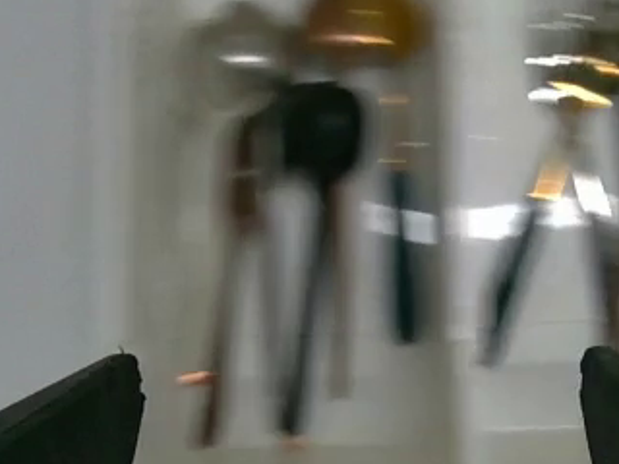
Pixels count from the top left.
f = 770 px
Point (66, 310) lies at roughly 40 centimetres from the camera.
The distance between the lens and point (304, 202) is 38 centimetres.
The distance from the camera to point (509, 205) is 38 centimetres.
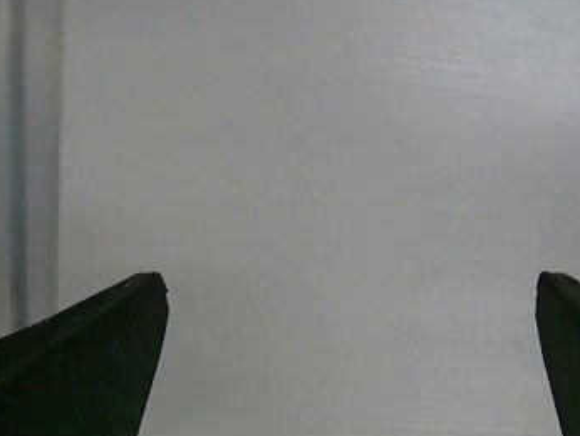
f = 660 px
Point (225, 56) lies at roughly 35 centimetres from the camera.
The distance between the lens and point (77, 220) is 36 centimetres.
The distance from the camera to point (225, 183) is 36 centimetres.
